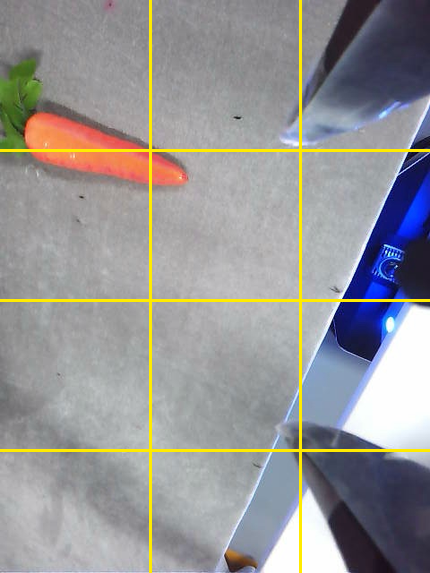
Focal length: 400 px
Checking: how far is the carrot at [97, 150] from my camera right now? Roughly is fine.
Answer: 33 centimetres
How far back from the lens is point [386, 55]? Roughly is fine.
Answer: 9 centimetres
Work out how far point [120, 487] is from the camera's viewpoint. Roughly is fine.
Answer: 51 centimetres
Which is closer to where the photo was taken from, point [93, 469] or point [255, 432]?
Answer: point [255, 432]
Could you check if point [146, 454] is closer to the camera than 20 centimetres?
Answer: nope
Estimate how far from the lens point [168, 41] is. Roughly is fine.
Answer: 32 centimetres
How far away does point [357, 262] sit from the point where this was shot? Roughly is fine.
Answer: 33 centimetres
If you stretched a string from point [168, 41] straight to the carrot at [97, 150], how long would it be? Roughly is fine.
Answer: 10 centimetres
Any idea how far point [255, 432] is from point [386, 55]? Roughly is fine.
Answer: 39 centimetres
